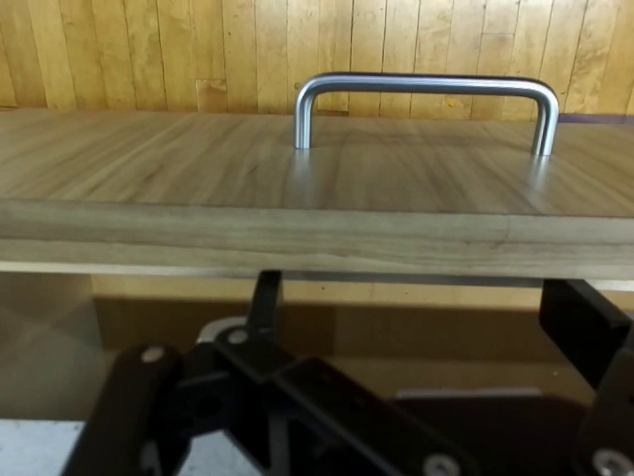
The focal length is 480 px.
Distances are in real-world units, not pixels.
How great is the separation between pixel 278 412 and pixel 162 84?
0.877m

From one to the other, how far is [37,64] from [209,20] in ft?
1.055

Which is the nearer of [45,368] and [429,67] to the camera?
[45,368]

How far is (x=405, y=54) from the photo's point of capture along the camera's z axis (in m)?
0.835

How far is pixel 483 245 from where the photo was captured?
136mm

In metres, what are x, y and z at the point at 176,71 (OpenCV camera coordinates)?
(-0.250, -0.295, 0.861)

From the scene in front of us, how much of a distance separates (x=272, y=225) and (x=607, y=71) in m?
0.919

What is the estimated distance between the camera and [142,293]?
0.271 m

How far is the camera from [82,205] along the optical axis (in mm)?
138

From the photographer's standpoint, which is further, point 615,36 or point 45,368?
point 615,36

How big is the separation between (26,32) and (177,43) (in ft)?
0.873

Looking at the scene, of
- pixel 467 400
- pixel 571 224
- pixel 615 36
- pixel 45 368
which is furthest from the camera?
pixel 615 36

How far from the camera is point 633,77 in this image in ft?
2.765

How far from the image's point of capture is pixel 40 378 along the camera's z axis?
22.1 centimetres

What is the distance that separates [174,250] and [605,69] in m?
0.930

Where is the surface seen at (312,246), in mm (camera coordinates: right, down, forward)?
(-1, 2, 137)

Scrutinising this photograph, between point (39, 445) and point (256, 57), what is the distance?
798mm

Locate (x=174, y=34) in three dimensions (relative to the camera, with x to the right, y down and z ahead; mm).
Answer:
(-246, -351, 839)

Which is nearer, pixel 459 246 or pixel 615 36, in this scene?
pixel 459 246

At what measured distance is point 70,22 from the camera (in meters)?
0.841

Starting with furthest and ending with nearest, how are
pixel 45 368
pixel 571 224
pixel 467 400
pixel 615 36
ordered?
pixel 615 36 → pixel 45 368 → pixel 571 224 → pixel 467 400

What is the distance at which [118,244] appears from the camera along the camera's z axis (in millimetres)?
140

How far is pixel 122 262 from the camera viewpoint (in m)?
0.142
